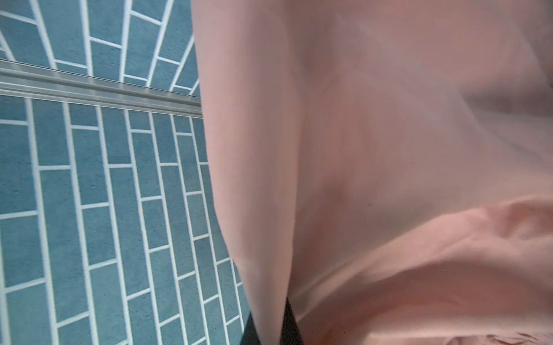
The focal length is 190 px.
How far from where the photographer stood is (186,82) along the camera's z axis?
37.6cm

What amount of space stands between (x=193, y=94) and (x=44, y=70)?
0.695 feet

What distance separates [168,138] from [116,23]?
0.663 feet

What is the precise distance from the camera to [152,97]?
37.0 centimetres

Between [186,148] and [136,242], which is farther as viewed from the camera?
[186,148]

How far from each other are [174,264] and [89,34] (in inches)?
14.40

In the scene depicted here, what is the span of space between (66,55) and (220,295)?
0.47m

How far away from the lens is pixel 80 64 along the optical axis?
0.29m

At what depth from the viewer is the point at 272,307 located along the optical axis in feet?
0.23

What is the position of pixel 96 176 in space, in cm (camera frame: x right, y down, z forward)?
(-30.8, -1.6, 34.3)

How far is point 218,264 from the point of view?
1.470 feet

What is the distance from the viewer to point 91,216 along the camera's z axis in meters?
0.33

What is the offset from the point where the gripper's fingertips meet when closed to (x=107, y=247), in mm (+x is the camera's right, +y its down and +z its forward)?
(-281, 48, 242)

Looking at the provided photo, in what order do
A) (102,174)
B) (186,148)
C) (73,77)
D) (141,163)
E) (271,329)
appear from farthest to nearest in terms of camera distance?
(186,148)
(141,163)
(102,174)
(73,77)
(271,329)

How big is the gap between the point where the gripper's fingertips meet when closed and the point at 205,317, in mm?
404

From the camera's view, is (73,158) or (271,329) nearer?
(271,329)

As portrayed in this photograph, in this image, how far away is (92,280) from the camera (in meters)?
0.32

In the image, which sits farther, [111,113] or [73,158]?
[111,113]

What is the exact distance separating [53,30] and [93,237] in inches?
10.94

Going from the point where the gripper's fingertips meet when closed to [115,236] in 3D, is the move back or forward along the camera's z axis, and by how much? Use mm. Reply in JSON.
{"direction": "forward", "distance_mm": 252}

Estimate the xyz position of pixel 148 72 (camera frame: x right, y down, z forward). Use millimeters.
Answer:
(-210, -183, 335)

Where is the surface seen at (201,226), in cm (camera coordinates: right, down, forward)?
(-15.6, 8.7, 43.9)

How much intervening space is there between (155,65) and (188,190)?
8.98 inches

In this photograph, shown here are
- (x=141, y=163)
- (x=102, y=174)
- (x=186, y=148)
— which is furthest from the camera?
(x=186, y=148)

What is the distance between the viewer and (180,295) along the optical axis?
392 millimetres

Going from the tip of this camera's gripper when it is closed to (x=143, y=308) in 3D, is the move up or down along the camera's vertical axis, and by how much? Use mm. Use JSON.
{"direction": "down", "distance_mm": 156}

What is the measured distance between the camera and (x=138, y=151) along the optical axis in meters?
0.39
